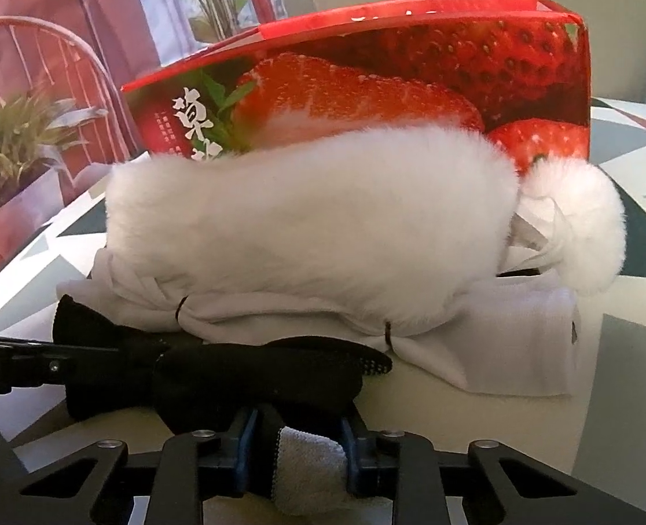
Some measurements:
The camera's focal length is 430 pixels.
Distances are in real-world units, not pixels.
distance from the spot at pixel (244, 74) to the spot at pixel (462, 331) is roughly 0.192 m
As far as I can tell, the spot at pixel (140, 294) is 0.235 m from the camera.
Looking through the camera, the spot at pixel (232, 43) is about 0.397 m away.
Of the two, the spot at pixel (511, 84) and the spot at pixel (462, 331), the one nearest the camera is the spot at pixel (462, 331).
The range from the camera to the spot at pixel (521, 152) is 0.212 m.
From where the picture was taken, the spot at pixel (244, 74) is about 0.243 m away.
